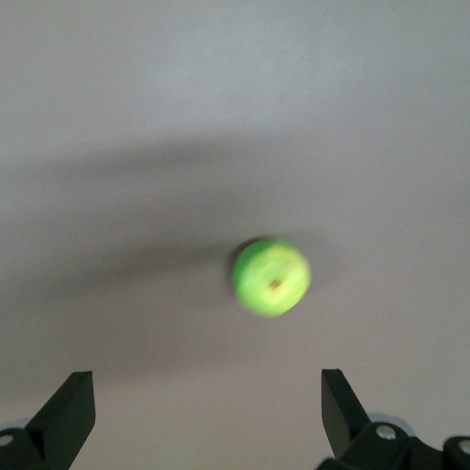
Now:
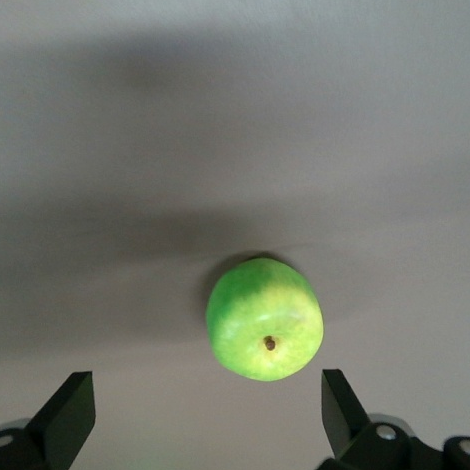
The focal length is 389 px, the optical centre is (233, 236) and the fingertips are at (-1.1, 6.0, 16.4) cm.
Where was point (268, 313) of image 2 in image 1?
[271, 264]
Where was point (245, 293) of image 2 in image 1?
[256, 254]
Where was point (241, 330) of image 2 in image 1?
[254, 277]
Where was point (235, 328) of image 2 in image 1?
[250, 276]
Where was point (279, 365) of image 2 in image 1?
[279, 301]
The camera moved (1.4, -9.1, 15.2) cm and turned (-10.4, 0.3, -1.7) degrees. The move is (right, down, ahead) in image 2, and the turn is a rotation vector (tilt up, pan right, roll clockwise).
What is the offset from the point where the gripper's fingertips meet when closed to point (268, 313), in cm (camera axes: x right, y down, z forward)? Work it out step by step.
Same point in image 1: (271, 264)
Lens distortion: small
Without the rotation = (271, 264) rotated by (10.4, -0.3, 1.7) degrees = (269, 194)
Disparity in y = 194 − 313 = -119 px
Pixels from centre = 194 − 236 = -42 px
Depth = (focal length × move down − pixels from centre × move ahead) ÷ disparity = (389 × (-9.1) − (-42) × 15.2) ÷ (-119) = (-3539.9 − (-638.4)) ÷ (-119) = -2901.5 ÷ (-119) = 24.4 cm
Right of the camera = (x − centre x) × depth ÷ focal length = (268 − 233) × 24.4 ÷ 389 = 2.2 cm
Down from the camera = (y − centre y) × depth ÷ focal length = (313 − 236) × 24.4 ÷ 389 = 4.8 cm
From the fingertips = (right, down, depth) − fingertips = (2.2, 4.8, 24.4) − (-1.1, 6.0, 16.4) = (3.3, -1.2, 8.0) cm
Would closing now pinch that exact spot? no
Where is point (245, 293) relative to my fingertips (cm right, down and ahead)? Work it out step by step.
Same point in image 1: (256, 254)
Lens distortion: small
Without the rotation = (256, 254) rotated by (10.4, -0.3, 1.7) degrees = (255, 184)
Disparity in y = 184 − 293 = -109 px
Pixels from centre = 184 − 236 = -52 px
Depth = (focal length × move down − pixels from centre × move ahead) ÷ disparity = (389 × (-9.1) − (-52) × 15.2) ÷ (-109) = (-3539.9 − (-790.4)) ÷ (-109) = -2749.5 ÷ (-109) = 25.2 cm
Right of the camera = (x − centre x) × depth ÷ focal length = (245 − 233) × 25.2 ÷ 389 = 0.8 cm
Down from the camera = (y − centre y) × depth ÷ focal length = (293 − 236) × 25.2 ÷ 389 = 3.7 cm
From the fingertips = (right, down, depth) − fingertips = (0.8, 3.7, 25.2) − (-1.1, 6.0, 16.4) = (1.9, -2.3, 8.8) cm
Would closing now pinch that exact spot? no
